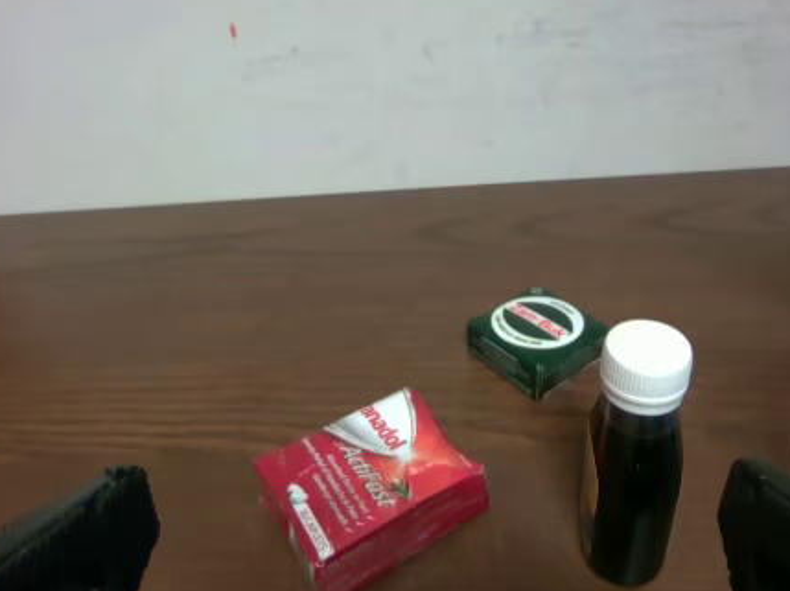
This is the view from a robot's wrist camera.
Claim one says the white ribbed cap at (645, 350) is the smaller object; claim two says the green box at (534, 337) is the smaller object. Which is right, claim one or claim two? claim one
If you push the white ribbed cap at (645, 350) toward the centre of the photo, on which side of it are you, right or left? right
